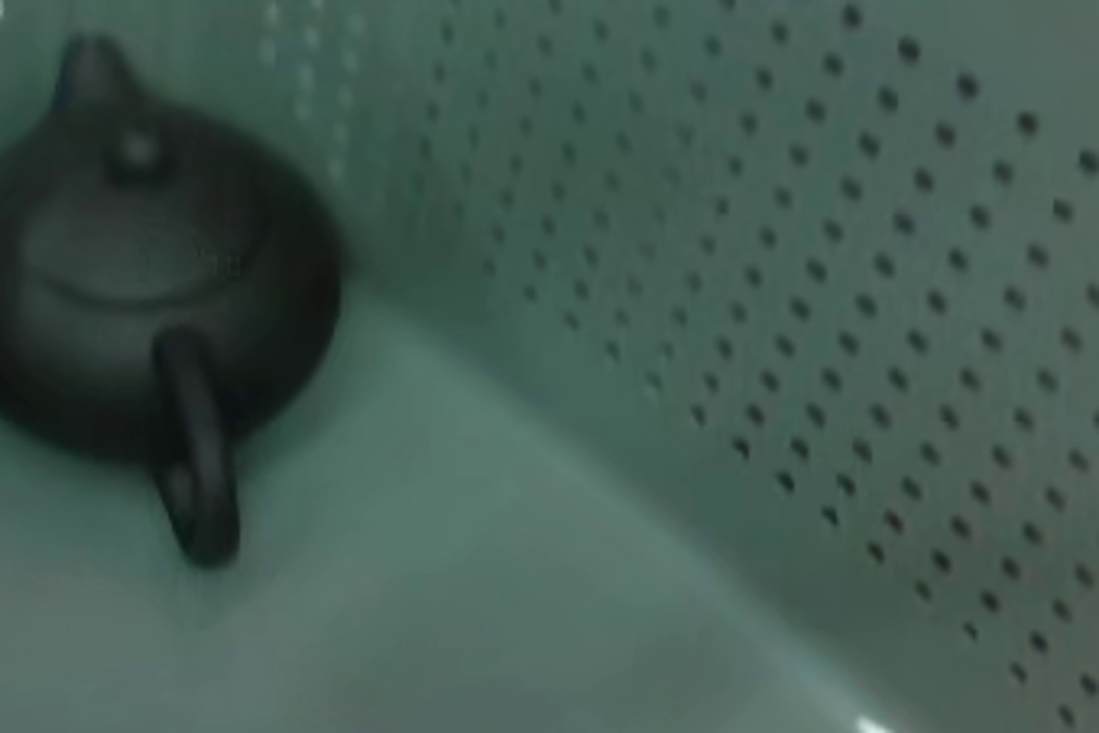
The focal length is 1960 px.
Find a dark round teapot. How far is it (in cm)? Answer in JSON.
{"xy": [134, 283], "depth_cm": 37.0}
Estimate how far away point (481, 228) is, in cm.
39.0
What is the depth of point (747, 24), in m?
0.313
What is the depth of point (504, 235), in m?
0.385
